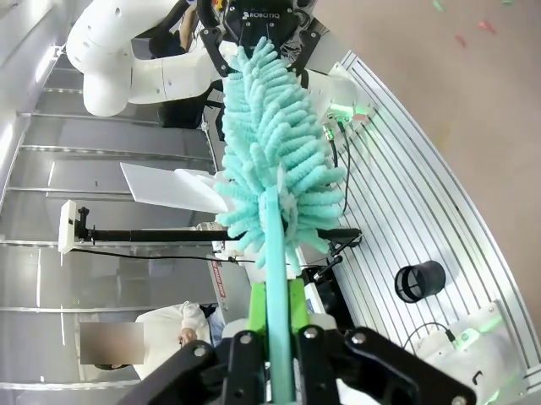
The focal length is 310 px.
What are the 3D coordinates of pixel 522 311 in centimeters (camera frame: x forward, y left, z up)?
(41.7, -49.2, -20.3)

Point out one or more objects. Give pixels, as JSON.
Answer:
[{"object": "duster", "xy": [270, 143]}]

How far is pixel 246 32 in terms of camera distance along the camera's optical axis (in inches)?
10.85

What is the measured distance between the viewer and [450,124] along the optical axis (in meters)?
0.46

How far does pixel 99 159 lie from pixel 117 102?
311.3 centimetres

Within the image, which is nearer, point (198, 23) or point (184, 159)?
point (198, 23)

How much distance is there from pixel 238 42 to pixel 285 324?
0.28 meters

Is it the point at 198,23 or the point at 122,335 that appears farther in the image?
the point at 198,23

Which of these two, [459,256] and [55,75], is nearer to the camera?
[459,256]

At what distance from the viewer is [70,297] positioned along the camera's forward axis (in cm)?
205.7

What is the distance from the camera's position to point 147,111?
4023 millimetres

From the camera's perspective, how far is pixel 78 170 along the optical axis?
9.604 ft

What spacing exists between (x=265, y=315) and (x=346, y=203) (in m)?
0.77

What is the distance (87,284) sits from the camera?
7.239 ft

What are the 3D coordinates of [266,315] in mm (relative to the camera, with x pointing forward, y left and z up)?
(120, 1, -45)

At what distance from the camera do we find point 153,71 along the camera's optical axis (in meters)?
0.59

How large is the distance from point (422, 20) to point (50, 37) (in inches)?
217.91

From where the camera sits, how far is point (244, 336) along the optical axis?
10.4 cm
